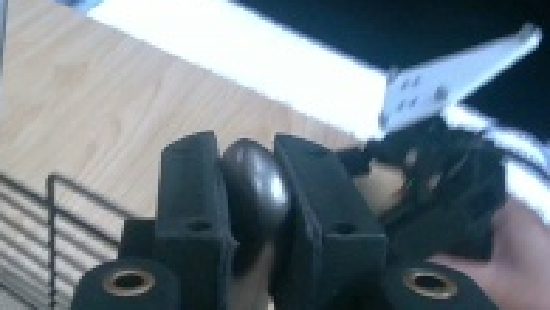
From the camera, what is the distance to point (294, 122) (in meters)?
0.516

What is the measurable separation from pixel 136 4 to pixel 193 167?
1.713 metres

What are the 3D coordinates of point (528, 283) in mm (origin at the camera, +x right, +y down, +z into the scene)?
(148, 76, 384)

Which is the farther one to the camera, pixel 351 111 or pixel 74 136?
pixel 351 111

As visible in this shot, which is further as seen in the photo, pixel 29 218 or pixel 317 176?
pixel 29 218

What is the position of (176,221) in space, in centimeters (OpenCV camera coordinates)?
(-1.3, 0.9, 8.0)

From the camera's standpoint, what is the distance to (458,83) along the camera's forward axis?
1.135 ft

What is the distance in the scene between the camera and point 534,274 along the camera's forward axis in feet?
1.261

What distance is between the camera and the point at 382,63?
137.4 cm

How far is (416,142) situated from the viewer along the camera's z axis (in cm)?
36.5

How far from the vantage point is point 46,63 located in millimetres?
497

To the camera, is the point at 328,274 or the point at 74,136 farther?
the point at 74,136

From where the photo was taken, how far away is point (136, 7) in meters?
1.702

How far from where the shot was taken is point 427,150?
36.6 centimetres

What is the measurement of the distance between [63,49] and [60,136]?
4.26 inches

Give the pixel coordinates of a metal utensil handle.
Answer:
[246, 252]

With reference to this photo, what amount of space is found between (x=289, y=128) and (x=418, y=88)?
0.546 feet

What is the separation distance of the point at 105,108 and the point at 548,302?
33.1 cm
